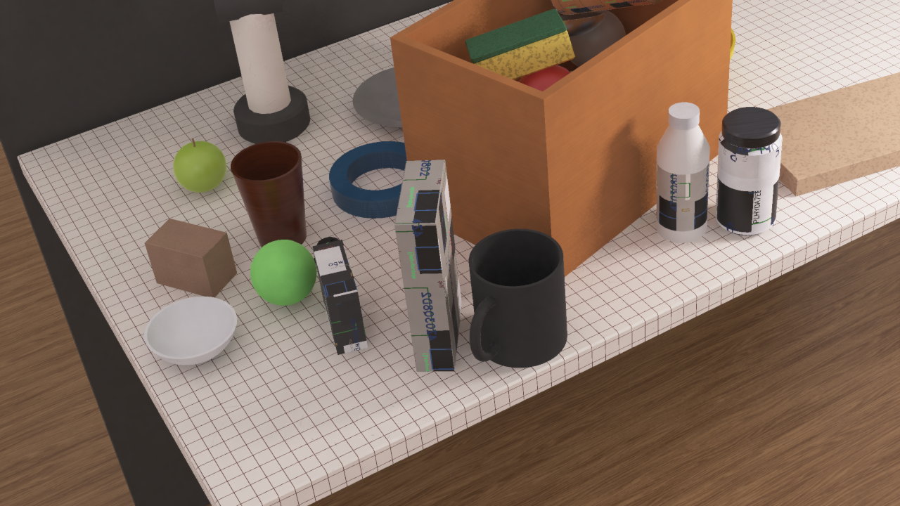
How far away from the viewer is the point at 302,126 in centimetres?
157.1

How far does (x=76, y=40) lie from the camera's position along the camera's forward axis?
1571 millimetres

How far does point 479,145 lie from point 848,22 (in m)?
0.642

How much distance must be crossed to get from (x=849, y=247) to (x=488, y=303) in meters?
1.451

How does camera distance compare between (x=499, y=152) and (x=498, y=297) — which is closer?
(x=498, y=297)

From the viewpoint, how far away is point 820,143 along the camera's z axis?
1424 millimetres

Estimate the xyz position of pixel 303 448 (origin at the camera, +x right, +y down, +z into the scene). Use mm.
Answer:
(-132, 176, 1170)

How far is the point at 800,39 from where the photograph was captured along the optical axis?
164.1 centimetres

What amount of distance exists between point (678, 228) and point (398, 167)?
34.4 cm

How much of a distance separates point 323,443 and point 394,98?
57.5cm

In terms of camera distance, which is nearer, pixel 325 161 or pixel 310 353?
pixel 310 353

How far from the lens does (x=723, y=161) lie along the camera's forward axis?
130.4 centimetres

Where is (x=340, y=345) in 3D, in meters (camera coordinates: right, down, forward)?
(-0.105, 0.089, 1.255)

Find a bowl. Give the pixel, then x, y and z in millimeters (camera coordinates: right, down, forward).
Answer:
[191,330], at (-259, 78, 1305)

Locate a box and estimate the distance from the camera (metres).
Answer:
(191,258), 1.321 metres

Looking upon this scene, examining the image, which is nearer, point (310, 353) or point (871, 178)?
point (310, 353)

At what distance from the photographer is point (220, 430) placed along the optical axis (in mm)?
1197

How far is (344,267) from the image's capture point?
1248 mm

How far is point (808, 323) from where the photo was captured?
2.285 meters
